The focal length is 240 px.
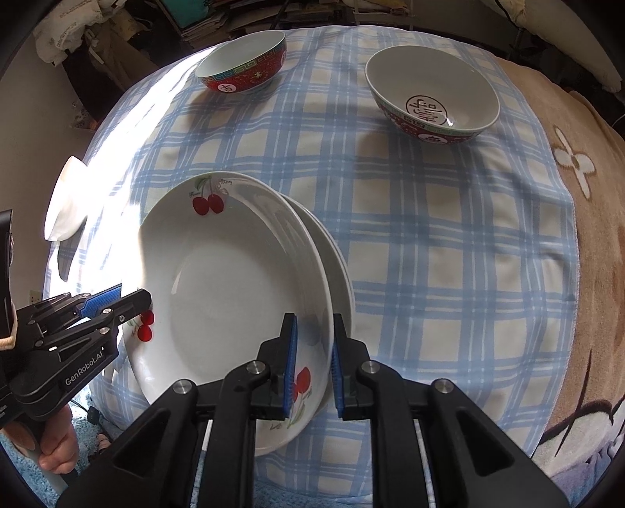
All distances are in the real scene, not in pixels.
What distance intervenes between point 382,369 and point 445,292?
10.2cm

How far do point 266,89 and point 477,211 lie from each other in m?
0.24

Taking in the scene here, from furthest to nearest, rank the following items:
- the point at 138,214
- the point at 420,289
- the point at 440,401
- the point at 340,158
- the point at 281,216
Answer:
the point at 138,214
the point at 340,158
the point at 420,289
the point at 281,216
the point at 440,401

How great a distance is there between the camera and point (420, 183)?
0.548 feet

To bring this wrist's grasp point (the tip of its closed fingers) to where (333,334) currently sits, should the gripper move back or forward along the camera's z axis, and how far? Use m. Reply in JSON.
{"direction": "back", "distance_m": 0.033}

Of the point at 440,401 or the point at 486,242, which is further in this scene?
the point at 486,242

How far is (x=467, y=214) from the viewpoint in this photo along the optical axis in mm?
154

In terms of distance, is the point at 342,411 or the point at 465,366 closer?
the point at 342,411

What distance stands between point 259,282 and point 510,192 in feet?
0.70

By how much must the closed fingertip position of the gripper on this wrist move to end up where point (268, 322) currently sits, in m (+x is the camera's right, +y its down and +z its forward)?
(-0.028, 0.002, 0.015)

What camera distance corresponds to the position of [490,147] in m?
0.16

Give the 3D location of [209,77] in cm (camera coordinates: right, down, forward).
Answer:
(-10.6, -18.9, 18.1)

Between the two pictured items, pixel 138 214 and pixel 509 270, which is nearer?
pixel 509 270

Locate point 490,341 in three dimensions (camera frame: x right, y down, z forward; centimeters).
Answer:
(12.7, 5.9, 12.9)

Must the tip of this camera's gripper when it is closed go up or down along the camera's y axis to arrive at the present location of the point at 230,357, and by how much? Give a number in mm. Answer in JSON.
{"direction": "down", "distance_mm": 31}

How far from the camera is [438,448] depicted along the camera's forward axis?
4.6 cm

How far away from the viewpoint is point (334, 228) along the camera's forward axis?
0.17m

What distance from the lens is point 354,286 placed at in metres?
0.16

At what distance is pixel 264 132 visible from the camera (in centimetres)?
20.0

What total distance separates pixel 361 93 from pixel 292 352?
23.6cm

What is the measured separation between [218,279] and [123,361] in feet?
0.59

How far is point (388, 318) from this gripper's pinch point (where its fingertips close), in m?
0.06

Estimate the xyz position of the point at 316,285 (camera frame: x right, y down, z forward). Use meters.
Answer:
(0.002, 0.012, 0.116)

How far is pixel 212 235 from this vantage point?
0.16 meters

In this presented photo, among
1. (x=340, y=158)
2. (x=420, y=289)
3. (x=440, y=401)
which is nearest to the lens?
(x=440, y=401)

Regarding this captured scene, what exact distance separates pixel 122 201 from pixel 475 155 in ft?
1.28

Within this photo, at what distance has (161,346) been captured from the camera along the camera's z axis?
16.3 centimetres
